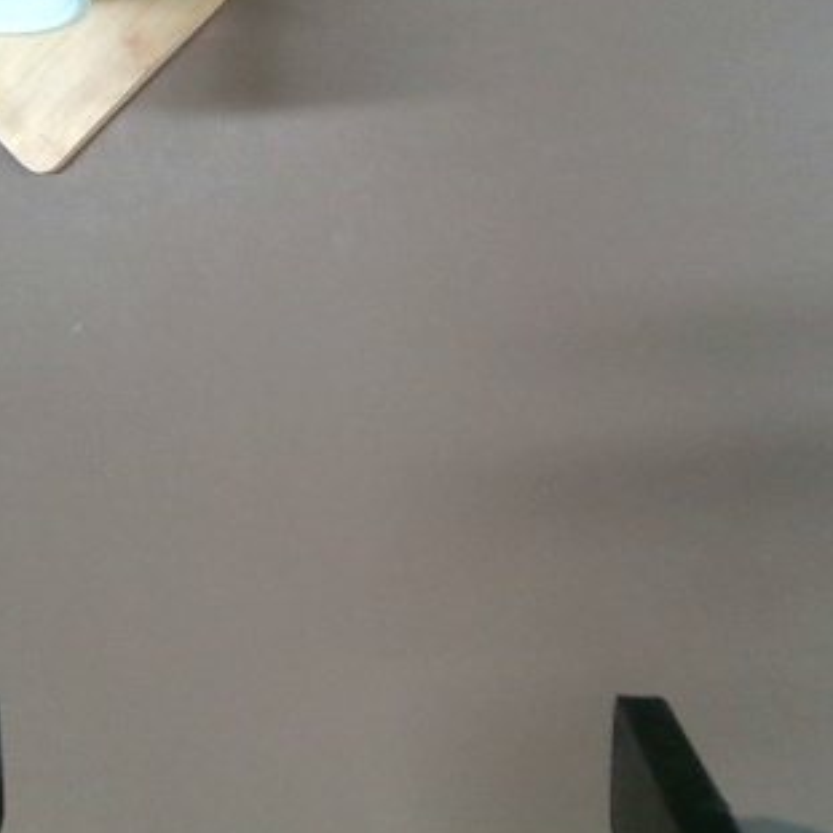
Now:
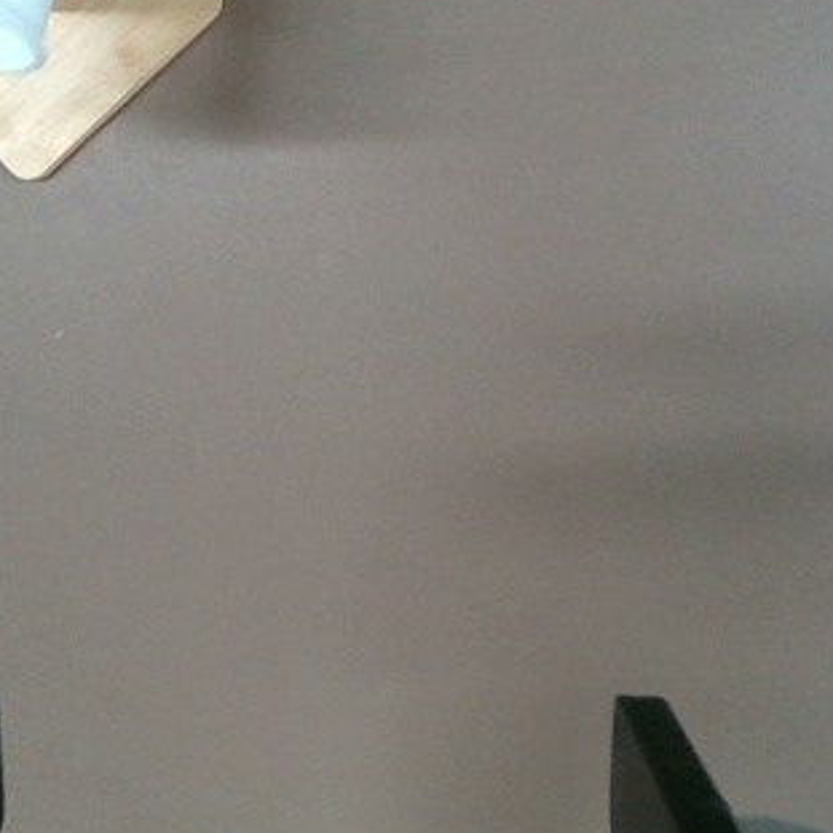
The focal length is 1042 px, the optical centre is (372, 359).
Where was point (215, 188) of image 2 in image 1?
[229, 174]
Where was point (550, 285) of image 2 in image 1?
[568, 257]
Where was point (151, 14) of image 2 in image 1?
[158, 2]
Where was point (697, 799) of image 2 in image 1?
on the gripper
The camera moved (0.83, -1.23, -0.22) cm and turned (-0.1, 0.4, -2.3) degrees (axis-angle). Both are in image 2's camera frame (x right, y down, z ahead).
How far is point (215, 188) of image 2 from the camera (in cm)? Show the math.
In image 1: (229, 174)
Lens distortion: small
Corrected for the turn = (229, 174) rotated by (0.1, -0.4, 2.3) degrees = (229, 166)
Shift in y = 166 − 188 = -22 px
Pixels from centre = 166 − 359 = -193 px
Depth = (focal length × move down − pixels from centre × move ahead) / shift = (1042 × (-1.23) − (-193) × (-0.22)) / (-22) = (-1281.66 − 42.46) / (-22) = -1324.12 / (-22) = 60.2 cm
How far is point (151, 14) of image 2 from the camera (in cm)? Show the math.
In image 1: (158, 2)
Lens distortion: small
Corrected for the turn = (158, 2) rotated by (0.1, -0.4, 2.3) degrees = (165, -9)
Shift in y = -9 − 14 = -23 px
Pixels from centre = -9 − 359 = -368 px
Depth = (focal length × move down − pixels from centre × move ahead) / shift = (1042 × (-1.23) − (-368) × (-0.22)) / (-23) = (-1281.66 − 80.96) / (-23) = -1362.62 / (-23) = 59.2 cm
